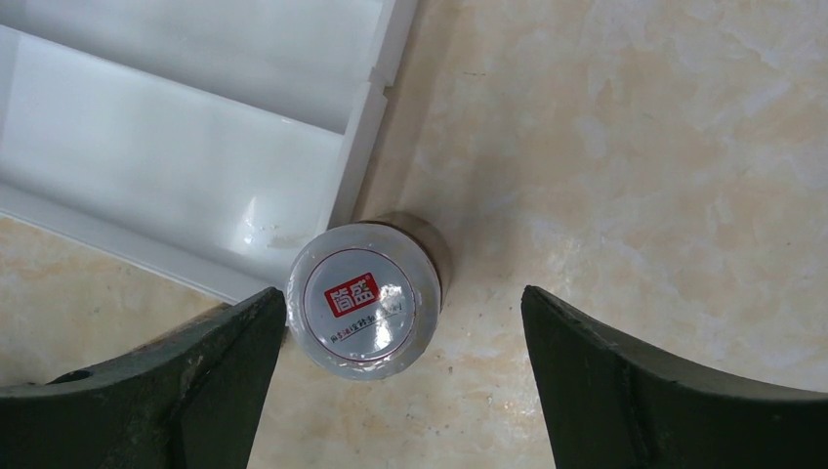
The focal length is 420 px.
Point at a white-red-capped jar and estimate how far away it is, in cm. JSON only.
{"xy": [369, 274], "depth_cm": 15.9}
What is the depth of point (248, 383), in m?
0.115
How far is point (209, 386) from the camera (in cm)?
9.2
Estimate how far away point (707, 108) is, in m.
0.223
